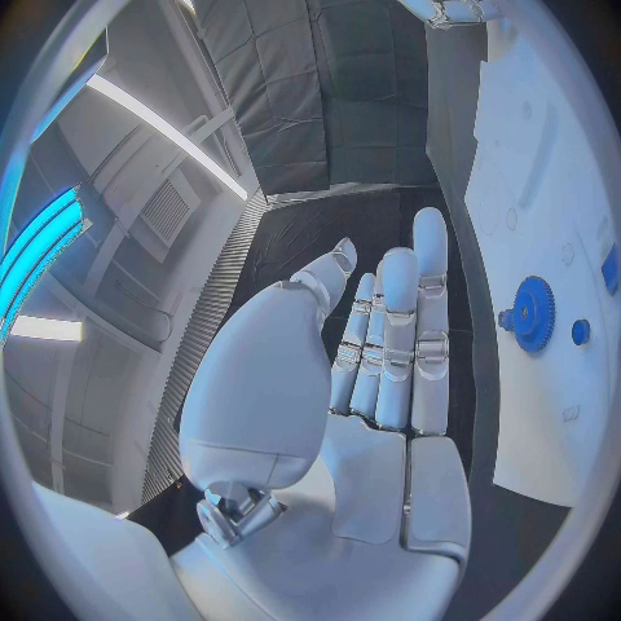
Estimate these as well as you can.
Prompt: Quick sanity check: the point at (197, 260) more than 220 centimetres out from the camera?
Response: No

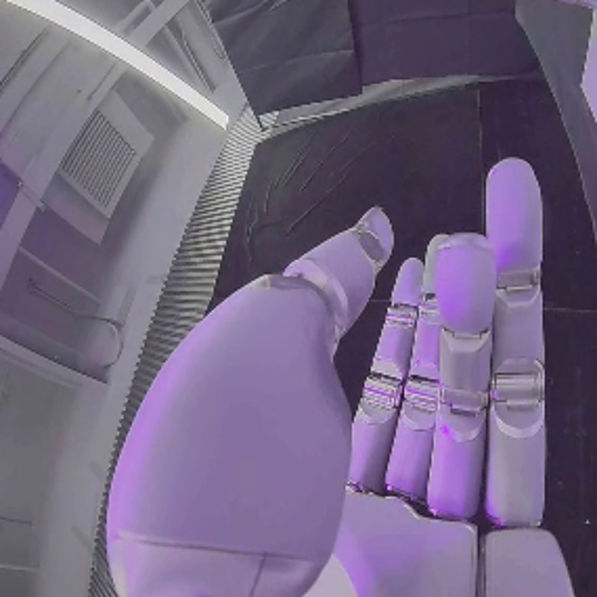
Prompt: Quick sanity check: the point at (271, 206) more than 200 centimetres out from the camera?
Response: No

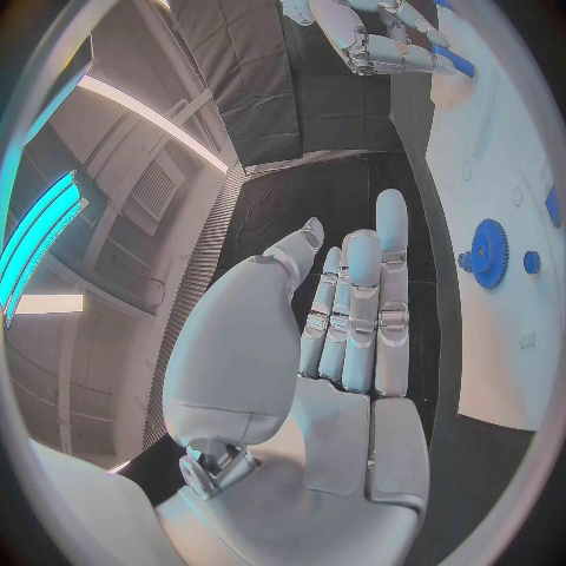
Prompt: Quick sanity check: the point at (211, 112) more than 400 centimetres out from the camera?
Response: No

